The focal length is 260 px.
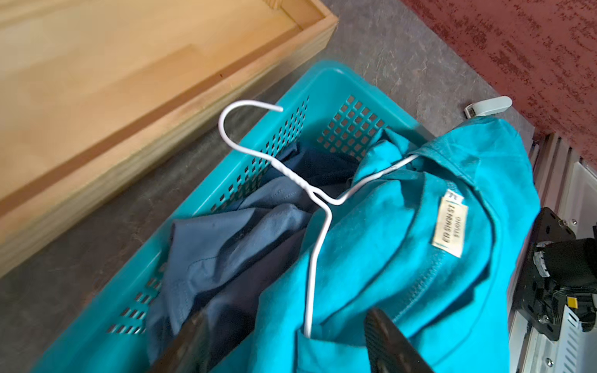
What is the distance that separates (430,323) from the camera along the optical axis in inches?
5.99

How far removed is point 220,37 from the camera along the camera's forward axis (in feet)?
1.197

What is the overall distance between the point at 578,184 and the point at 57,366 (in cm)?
80.5

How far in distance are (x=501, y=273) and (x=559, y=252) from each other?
332 mm

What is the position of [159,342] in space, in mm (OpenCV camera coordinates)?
(-100, 104, 187)

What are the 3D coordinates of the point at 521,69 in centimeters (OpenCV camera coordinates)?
(46.2, -23.0, 55.5)

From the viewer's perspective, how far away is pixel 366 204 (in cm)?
18.3

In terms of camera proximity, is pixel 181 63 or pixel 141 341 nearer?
pixel 141 341

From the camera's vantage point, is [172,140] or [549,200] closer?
[172,140]

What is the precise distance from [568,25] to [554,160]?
0.236 meters

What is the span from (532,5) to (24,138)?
788mm

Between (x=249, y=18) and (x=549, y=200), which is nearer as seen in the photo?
(x=249, y=18)

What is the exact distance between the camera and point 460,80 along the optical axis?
53.7 cm

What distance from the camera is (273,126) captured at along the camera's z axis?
229 millimetres

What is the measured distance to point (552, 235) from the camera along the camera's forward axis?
0.456 meters

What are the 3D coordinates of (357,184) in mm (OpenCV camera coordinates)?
(46, -2, 206)

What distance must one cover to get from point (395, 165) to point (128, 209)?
0.861 ft

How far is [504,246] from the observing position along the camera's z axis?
18.3 cm

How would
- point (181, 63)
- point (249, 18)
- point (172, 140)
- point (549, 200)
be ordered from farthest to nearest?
point (549, 200)
point (249, 18)
point (181, 63)
point (172, 140)

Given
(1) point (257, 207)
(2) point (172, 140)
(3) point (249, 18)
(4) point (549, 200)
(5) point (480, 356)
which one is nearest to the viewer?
(5) point (480, 356)

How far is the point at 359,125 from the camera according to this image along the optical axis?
31.2 centimetres

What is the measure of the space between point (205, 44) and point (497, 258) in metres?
0.387

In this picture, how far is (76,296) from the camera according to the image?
22.6cm
